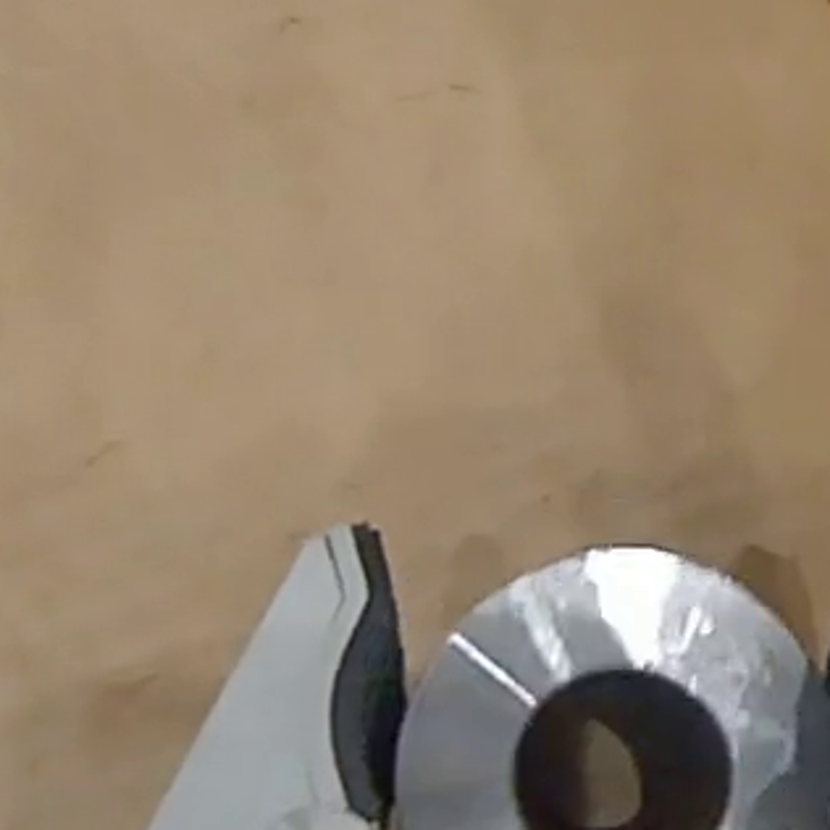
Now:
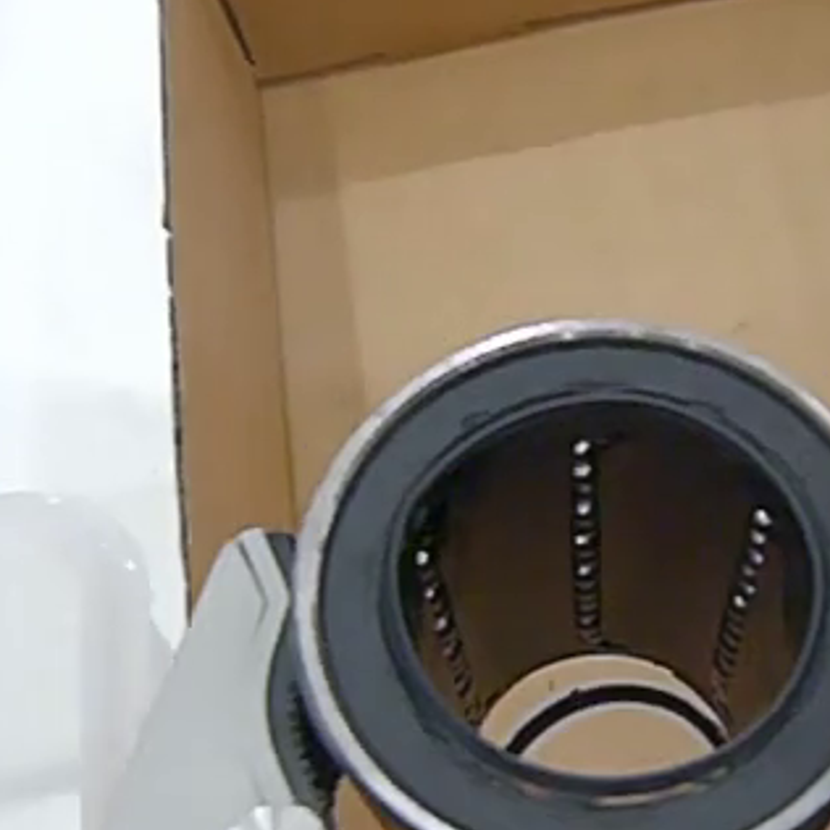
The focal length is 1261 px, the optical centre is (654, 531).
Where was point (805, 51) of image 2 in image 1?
out of view
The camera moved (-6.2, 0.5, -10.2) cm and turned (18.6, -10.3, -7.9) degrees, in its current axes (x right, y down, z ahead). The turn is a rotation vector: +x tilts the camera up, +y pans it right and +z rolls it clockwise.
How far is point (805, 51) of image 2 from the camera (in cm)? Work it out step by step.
Match in image 1: out of view, so can't triangulate
Depth ≈ 33.3 cm
